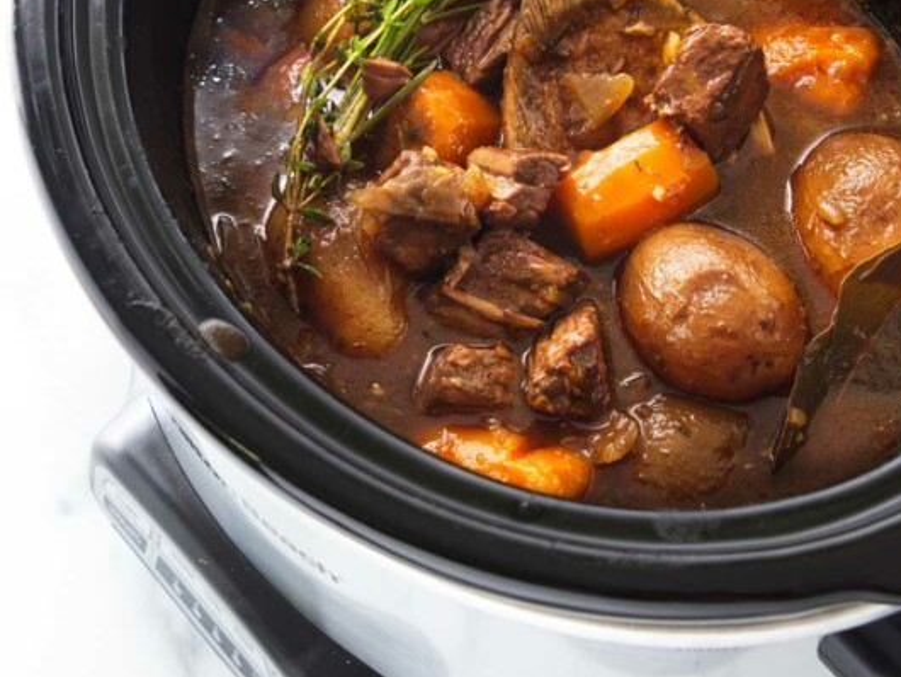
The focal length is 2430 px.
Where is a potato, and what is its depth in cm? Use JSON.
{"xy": [713, 313], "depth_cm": 72.0}
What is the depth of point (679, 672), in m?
0.67
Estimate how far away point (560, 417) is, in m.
0.73
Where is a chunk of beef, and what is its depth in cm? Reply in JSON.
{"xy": [510, 281], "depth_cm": 74.0}
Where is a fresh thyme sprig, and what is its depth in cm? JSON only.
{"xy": [391, 38], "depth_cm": 77.2}
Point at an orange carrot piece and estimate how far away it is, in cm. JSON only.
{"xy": [512, 460], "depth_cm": 71.2}
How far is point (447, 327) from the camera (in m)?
0.74
